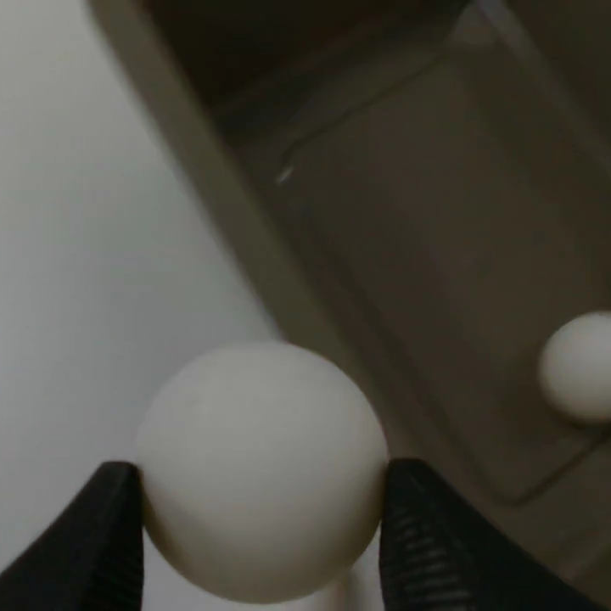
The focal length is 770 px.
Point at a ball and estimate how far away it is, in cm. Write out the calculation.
Position in the image: (262, 455)
Edges: (143, 490), (387, 455)
Apparent size = sqrt((387 - 143)^2 + (490 - 455)^2) = 246 px
True size: about 3.8 cm
Distance = focal length * true size / apparent size = 770 * 3.8 / 246 = 11.9 cm
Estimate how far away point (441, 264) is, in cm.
32.0
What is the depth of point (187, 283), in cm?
30.9
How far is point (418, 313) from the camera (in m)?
0.313
